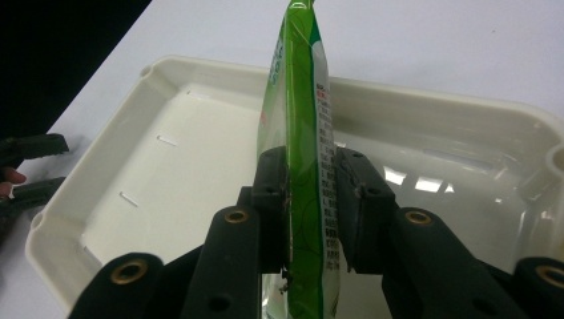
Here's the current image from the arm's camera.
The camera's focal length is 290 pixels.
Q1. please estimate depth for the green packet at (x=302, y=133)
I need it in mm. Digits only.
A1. 88

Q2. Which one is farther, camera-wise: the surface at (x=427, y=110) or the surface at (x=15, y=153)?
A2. surface at (x=15, y=153)

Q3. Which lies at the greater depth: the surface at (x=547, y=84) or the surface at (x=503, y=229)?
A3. surface at (x=547, y=84)

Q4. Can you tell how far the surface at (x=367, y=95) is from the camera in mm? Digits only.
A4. 174

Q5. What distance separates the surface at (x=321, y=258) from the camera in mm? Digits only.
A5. 84

